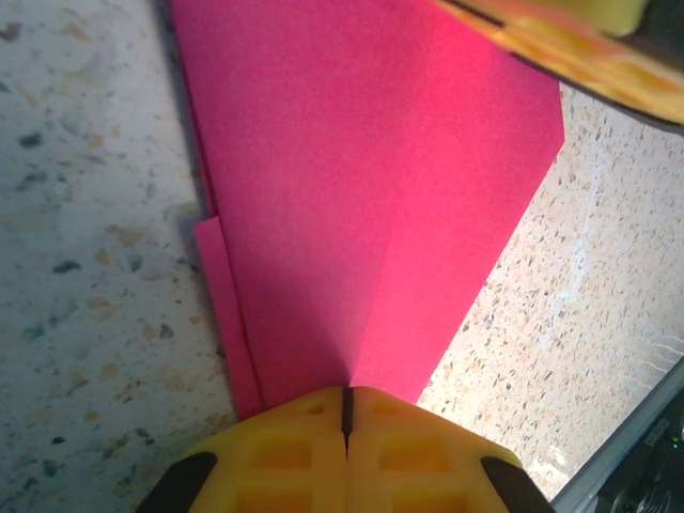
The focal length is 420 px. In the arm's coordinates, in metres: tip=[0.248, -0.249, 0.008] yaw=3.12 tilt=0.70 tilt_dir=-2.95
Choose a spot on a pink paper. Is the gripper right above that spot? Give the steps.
Pink paper: pixel (363, 203)
Where the gripper would land: (340, 403)
Offset right in the picture ≈ 0.005 m
Offset up in the picture ≈ 0.046 m
Picture right, in the arm's axes = (cos(yaw), sin(yaw)) = (cos(3.12), sin(3.12)) = (-1.000, 0.022)
Picture up, in the arm's axes = (-sin(yaw), cos(yaw)) = (-0.022, -1.000)
Move = offset right × picture right + offset up × picture up = 0.005 × (-1.000, 0.022) + 0.046 × (-0.022, -1.000) = (-0.006, -0.046) m
Goal = tip + move = (0.248, -0.249) + (-0.006, -0.046) = (0.242, -0.295) m
Distance to move = √((-0.006)² + (-0.046)²) = 0.046 m
Lined up (within 0.02 m)? 0.046 ≥ 0.02, so no
